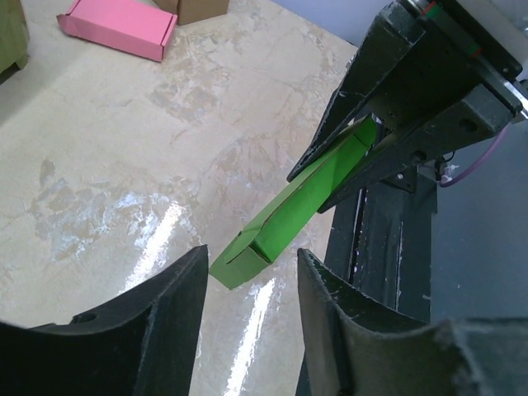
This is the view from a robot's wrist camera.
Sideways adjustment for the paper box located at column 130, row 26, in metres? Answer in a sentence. Laterally, the paper box located at column 130, row 26 lies away from the gripper tips by 0.184 metres to the left.
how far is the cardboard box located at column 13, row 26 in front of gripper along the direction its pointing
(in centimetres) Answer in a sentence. Along where the gripper points, the separation between its tips and the cardboard box located at column 13, row 26 is 28.6 centimetres.
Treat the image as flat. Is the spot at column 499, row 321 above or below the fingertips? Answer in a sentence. In the image, the spot at column 499, row 321 is below the fingertips.
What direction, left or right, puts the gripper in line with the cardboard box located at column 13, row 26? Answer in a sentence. Relative to my fingers, the cardboard box located at column 13, row 26 is on my left.
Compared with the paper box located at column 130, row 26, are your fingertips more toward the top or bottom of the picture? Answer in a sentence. The fingertips are nearer the bottom of the picture than the paper box located at column 130, row 26.
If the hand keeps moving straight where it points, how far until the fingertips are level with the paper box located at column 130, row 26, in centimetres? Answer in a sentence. In the gripper's forward direction, the gap from the tips to the paper box located at column 130, row 26 measures 40.1 centimetres.
